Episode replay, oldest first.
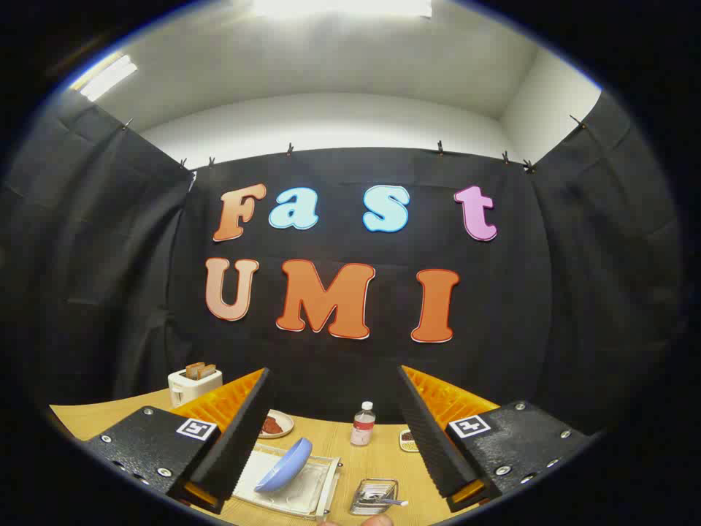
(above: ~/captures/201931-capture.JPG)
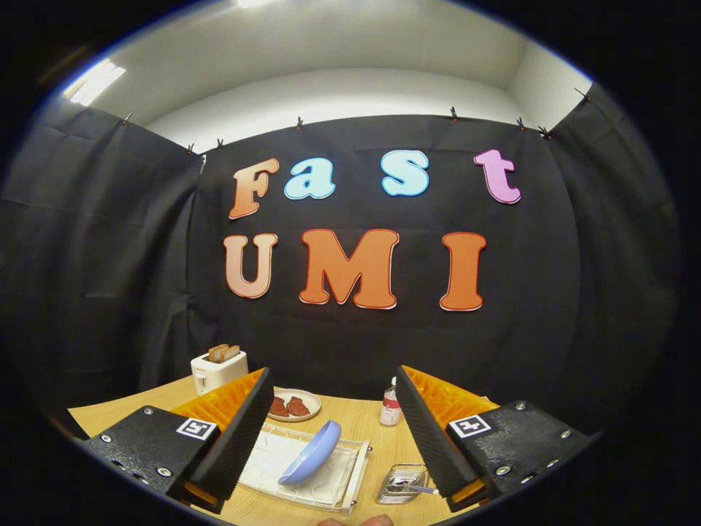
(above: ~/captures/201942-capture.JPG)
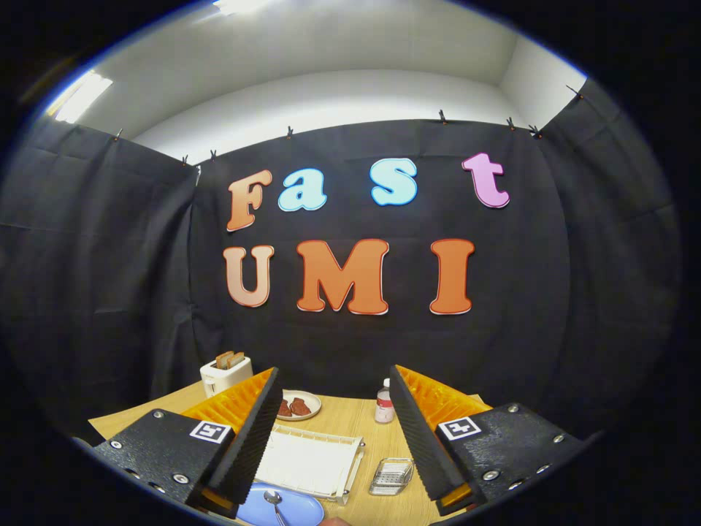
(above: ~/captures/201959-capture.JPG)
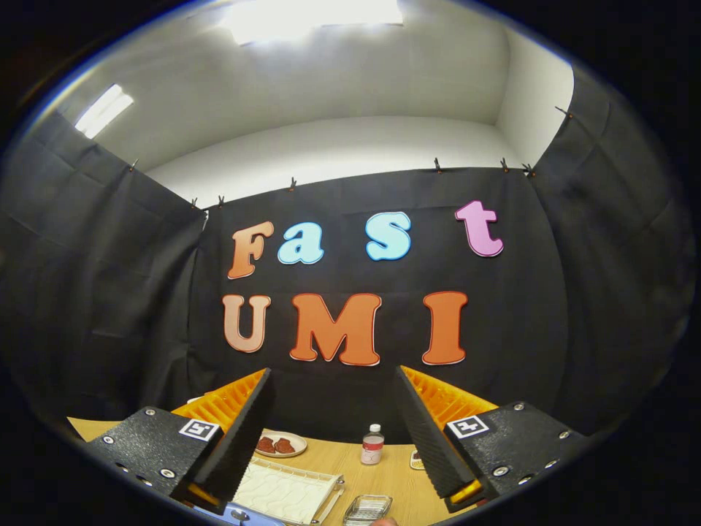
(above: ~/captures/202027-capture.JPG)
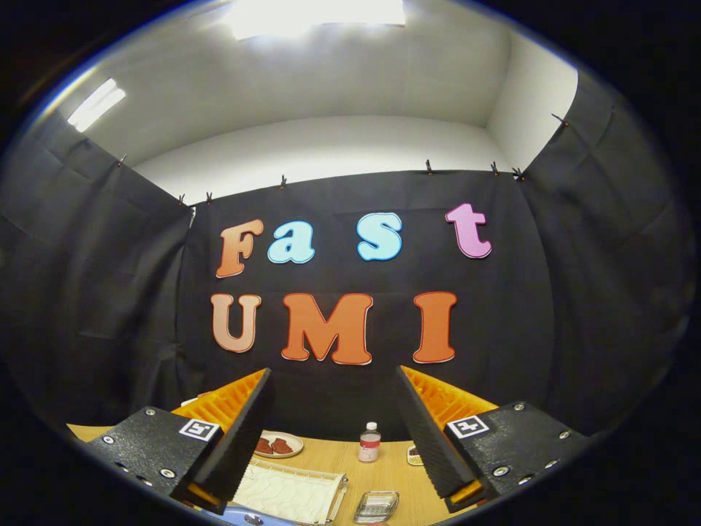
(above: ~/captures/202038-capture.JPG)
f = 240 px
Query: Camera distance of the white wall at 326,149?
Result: Looks like 159.8 cm.
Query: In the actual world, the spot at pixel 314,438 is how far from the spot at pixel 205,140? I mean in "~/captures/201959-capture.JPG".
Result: roughly 209.6 cm
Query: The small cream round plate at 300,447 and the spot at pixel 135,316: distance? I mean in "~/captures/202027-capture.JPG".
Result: About 95.4 cm.
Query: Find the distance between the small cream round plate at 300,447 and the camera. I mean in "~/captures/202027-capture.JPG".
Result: 53.1 cm from the camera.
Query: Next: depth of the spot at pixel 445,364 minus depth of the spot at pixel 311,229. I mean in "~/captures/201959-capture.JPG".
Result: Looks like -18.2 cm.
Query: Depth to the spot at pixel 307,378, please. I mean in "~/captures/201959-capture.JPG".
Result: Approximately 83.5 cm.
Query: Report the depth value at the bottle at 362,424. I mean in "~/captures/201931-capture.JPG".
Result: 48.2 cm from the camera.
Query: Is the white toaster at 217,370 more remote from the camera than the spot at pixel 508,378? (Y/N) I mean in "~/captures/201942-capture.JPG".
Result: N
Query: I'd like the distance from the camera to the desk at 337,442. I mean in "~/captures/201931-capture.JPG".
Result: 49.7 cm from the camera.
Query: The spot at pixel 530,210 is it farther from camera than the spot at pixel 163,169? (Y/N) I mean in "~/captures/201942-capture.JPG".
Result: N
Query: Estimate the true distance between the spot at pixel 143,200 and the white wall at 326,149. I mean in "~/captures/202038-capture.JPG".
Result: 131.6 cm or so.
